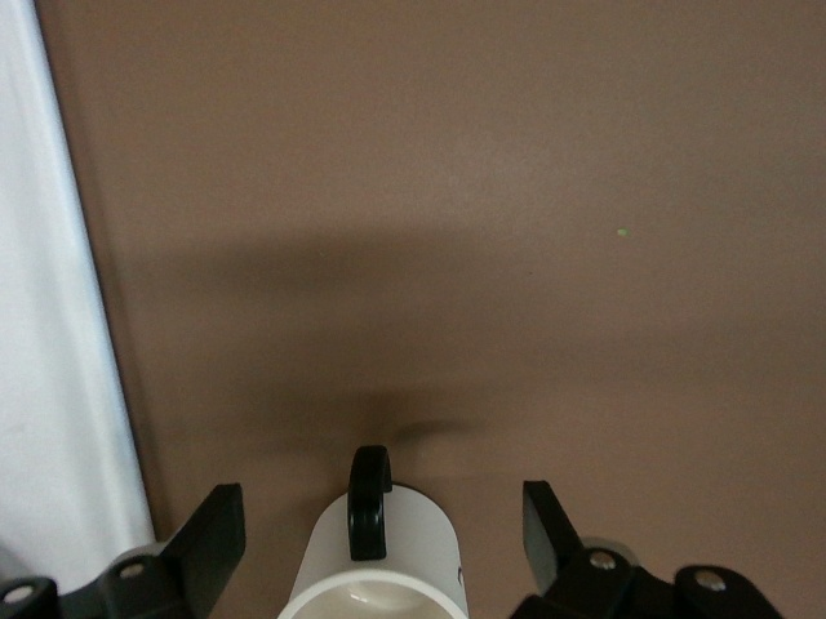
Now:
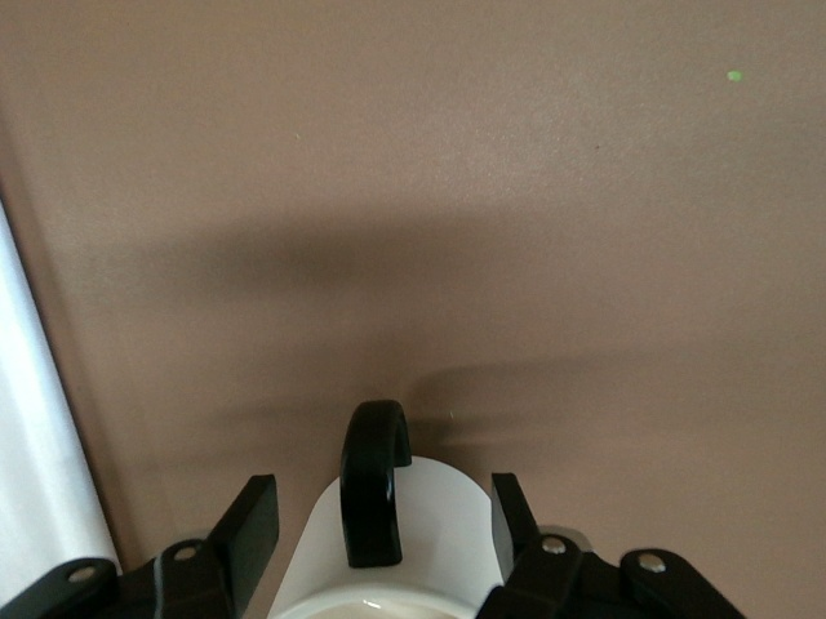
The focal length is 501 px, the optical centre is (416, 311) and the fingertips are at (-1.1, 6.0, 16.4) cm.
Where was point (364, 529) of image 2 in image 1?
[363, 533]
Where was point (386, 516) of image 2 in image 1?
[378, 525]
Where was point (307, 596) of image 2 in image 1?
[321, 578]
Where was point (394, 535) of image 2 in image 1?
[382, 538]
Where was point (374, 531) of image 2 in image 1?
[370, 535]
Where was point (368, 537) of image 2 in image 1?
[365, 539]
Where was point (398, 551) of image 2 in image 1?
[384, 549]
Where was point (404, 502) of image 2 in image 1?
[389, 515]
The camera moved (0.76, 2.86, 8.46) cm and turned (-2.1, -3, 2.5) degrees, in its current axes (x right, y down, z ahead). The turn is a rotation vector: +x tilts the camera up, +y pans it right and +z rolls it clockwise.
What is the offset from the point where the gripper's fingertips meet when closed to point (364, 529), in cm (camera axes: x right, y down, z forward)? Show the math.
Match in image 1: (363, 533)
Lens distortion: small
With the camera's turn undone = (363, 533) rotated by (2.1, 3, -2.5) degrees = (399, 512)
Shift in x = 399 - 364 = 35 px
Pixels from centre = 399 - 416 = -17 px
Depth = (focal length * move right - pixels from centre * move ahead) / shift = (501 * 0.76 - (-17) * 8.46) / 35 = (380.76 - (-143.82)) / 35 = 524.58 / 35 = 15.0 cm
Right of the camera = (x - centre x) * depth / focal length = (364 - 416) * 15.0 / 501 = -1.6 cm
Down from the camera = (y - centre y) * depth / focal length = (529 - 311) * 15.0 / 501 = 6.5 cm
Offset = (right, down, depth) - fingertips = (-1.6, 6.5, 15.0) - (-1.1, 6.0, 16.4) = (-0.5, 0.5, -1.4) cm
Would closing now pinch that exact spot? yes
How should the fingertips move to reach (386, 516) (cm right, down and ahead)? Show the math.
Match in image 1: (378, 525)
Lens distortion: small
With the camera's turn undone = (378, 525) rotated by (2.1, 3, -2.5) degrees = (413, 504)
Shift in x = 413 - 386 = 27 px
Pixels from centre = 413 - 416 = -3 px
Depth = (focal length * move right - pixels from centre * move ahead) / shift = (501 * 0.76 - (-3) * 8.46) / 27 = (380.76 - (-25.38)) / 27 = 406.14 / 27 = 15.0 cm
Right of the camera = (x - centre x) * depth / focal length = (386 - 416) * 15.0 / 501 = -0.9 cm
Down from the camera = (y - centre y) * depth / focal length = (516 - 311) * 15.0 / 501 = 6.1 cm
Offset = (right, down, depth) - fingertips = (-0.9, 6.1, 15.0) - (-1.1, 6.0, 16.4) = (0.2, 0.1, -1.4) cm
Would closing now pinch that exact spot? yes
